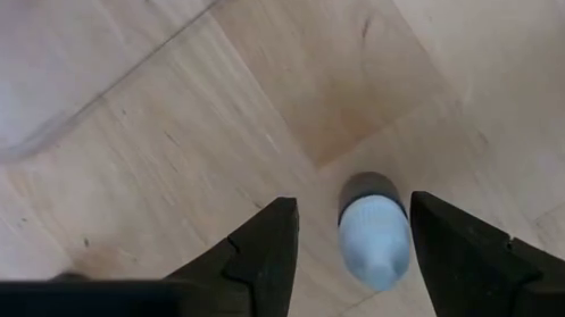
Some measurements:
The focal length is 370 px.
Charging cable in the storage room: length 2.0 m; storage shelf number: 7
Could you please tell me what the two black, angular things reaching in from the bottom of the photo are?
The gripper's fingers

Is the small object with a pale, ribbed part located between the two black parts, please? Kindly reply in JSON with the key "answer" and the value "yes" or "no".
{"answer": "yes"}

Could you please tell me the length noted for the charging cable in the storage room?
The charging cable's length is noted as 2.0 m.

How far is the dark-bodied bottle located at (373, 235) from where the picture was taken? Round it.
8 centimetres

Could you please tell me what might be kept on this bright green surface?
The surface is actually a light brown with a wood-like grain, not bright green.

